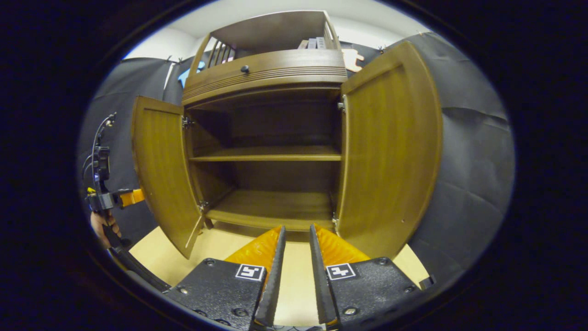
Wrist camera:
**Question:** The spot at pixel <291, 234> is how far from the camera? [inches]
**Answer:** The camera sees the spot at pixel <291, 234> at a depth of 23 inches.

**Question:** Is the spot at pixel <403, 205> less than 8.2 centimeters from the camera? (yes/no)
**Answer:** no

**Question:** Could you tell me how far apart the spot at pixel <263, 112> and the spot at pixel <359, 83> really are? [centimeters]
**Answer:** Measured point to point, the spot at pixel <263, 112> and the spot at pixel <359, 83> are 50 centimeters apart.

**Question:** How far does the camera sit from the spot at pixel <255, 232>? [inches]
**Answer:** From where the picture was taken, the spot at pixel <255, 232> is about 24 inches away.

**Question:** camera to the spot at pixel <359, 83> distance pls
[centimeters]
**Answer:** The z-distance from the camera to the spot at pixel <359, 83> is 23 centimeters.

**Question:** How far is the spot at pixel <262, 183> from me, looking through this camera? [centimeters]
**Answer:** The range from the camera to the spot at pixel <262, 183> is 81 centimeters.

